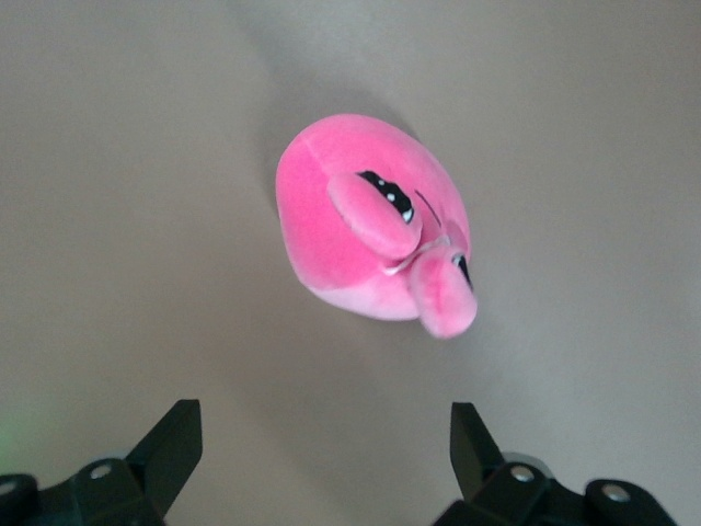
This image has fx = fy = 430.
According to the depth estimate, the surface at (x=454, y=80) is 38 cm from the camera.
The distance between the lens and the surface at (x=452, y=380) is 47 cm.
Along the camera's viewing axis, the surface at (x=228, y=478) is 51 cm out.
